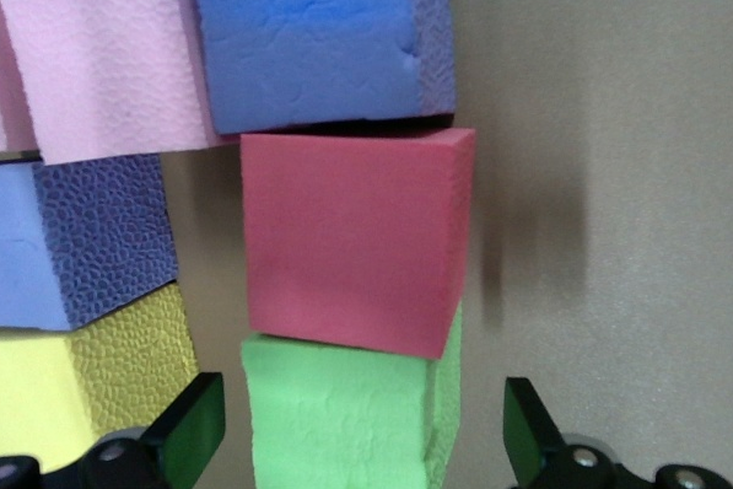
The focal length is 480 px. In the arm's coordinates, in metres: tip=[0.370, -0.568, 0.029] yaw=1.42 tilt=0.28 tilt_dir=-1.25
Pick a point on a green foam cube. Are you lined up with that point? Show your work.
Green foam cube: pixel (343, 425)
Going straight down, the gripper lands at: (365, 401)
Offset right in the image ~ 0.001 m
Offset up in the image ~ 0.007 m (measured parallel to the ground, though from here the point appears below the landing spot)
Image right, in the arm's axes = (cos(yaw), sin(yaw)) = (cos(1.42), sin(1.42)) = (0.150, 0.989)
Image up, in the arm's axes = (-sin(yaw), cos(yaw)) = (-0.989, 0.150)
Move = offset right * image right + offset up * image up = 0.001 * (0.150, 0.989) + 0.007 * (-0.989, 0.150) = (-0.007, 0.002) m
New position = tip + move = (0.370, -0.568) + (-0.007, 0.002) = (0.363, -0.566) m
Distance to move = sqrt((-0.007)**2 + 0.002**2) = 0.007 m
Lined up (within 0.02 m)? 0.007 < 0.02, so yes
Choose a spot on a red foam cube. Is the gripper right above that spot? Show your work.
Red foam cube: pixel (355, 241)
Going straight down, the gripper lands at: (365, 401)
Offset right in the image ~ 0.007 m (measured parallel to the ground, though from here the point appears left of the landing spot)
Offset up in the image ~ 0.064 m
Image right, in the arm's axes = (cos(yaw), sin(yaw)) = (cos(1.42), sin(1.42)) = (0.150, 0.989)
Image up, in the arm's axes = (-sin(yaw), cos(yaw)) = (-0.989, 0.150)
Move = offset right * image right + offset up * image up = 0.007 * (0.150, 0.989) + 0.064 * (-0.989, 0.150) = (-0.062, 0.017) m
New position = tip + move = (0.370, -0.568) + (-0.062, 0.017) = (0.308, -0.551) m
Distance to move = sqrt((-0.062)**2 + 0.017**2) = 0.064 m
Lined up (within 0.02 m)? 0.064 >= 0.02, so no
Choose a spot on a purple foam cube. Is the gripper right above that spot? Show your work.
Purple foam cube: pixel (112, 50)
Going straight down, the gripper lands at: (365, 401)
Offset right in the image ~ -0.062 m
Offset up in the image ~ 0.115 m
Image right, in the arm's axes = (cos(yaw), sin(yaw)) = (cos(1.42), sin(1.42)) = (0.150, 0.989)
Image up, in the arm's axes = (-sin(yaw), cos(yaw)) = (-0.989, 0.150)
Move = offset right * image right + offset up * image up = -0.062 * (0.150, 0.989) + 0.115 * (-0.989, 0.150) = (-0.123, -0.044) m
New position = tip + move = (0.370, -0.568) + (-0.123, -0.044) = (0.247, -0.612) m
Distance to move = sqrt((-0.123)**2 + (-0.044)**2) = 0.131 m
Lined up (within 0.02 m)? 0.131 >= 0.02, so no
